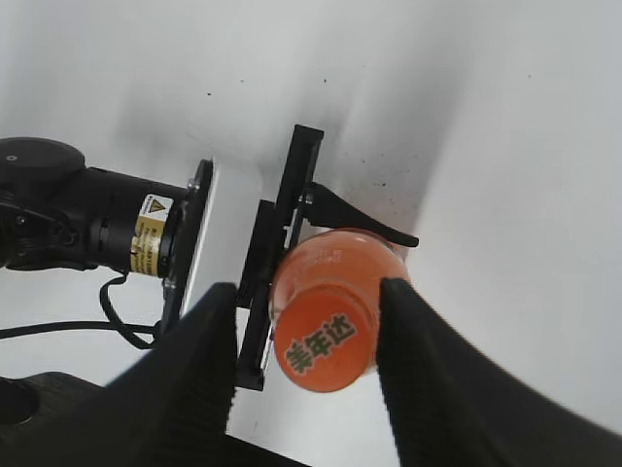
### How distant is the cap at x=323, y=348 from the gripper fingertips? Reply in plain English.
I estimate 1.7 cm.

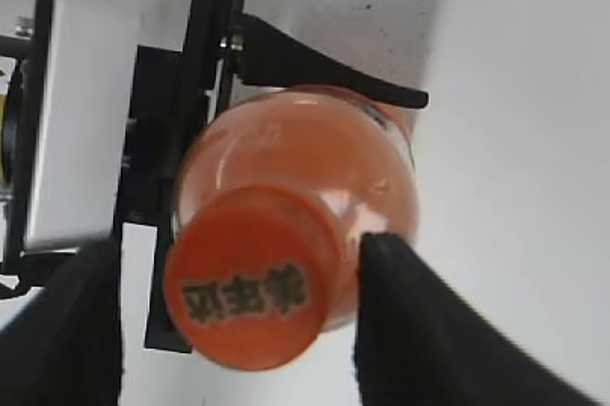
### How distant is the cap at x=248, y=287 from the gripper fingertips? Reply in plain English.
I estimate 0.3 cm.

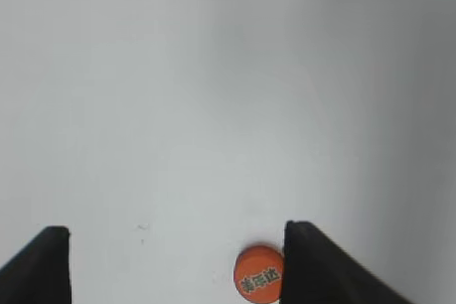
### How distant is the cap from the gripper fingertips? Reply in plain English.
I estimate 16.2 cm.

